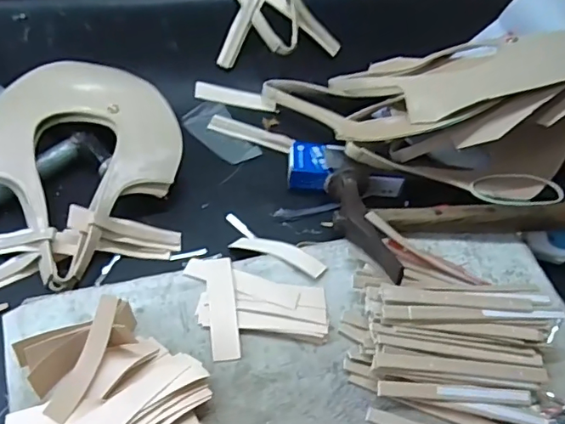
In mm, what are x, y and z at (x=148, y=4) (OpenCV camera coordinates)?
(-137, -204, 548)

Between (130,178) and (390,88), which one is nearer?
(130,178)

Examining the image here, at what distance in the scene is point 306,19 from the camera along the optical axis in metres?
0.584

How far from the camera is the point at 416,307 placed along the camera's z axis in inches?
13.82

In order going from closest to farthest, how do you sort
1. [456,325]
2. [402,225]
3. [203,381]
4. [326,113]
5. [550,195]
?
[203,381] < [456,325] < [402,225] < [550,195] < [326,113]

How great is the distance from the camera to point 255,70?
578 millimetres

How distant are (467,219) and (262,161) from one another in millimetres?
194

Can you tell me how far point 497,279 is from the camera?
41.6 cm

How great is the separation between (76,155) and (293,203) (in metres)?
0.202

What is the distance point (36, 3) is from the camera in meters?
0.526

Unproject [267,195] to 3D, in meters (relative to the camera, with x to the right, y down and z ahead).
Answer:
(-0.016, -0.013, 0.487)

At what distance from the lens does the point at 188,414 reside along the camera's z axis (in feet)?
0.989

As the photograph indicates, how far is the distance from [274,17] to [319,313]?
0.334 meters

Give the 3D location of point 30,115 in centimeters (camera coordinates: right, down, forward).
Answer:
(-21.7, -8.0, 44.6)

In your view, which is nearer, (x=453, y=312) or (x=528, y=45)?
(x=453, y=312)

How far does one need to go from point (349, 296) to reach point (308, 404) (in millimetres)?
92

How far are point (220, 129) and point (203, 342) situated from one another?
0.255m

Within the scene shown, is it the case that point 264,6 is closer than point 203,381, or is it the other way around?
point 203,381

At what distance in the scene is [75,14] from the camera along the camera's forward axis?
529 millimetres

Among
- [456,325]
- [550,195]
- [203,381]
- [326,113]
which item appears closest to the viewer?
[203,381]

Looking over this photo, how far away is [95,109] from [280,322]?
0.850ft

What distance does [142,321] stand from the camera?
0.350 metres

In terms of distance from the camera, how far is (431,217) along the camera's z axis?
16.90 inches
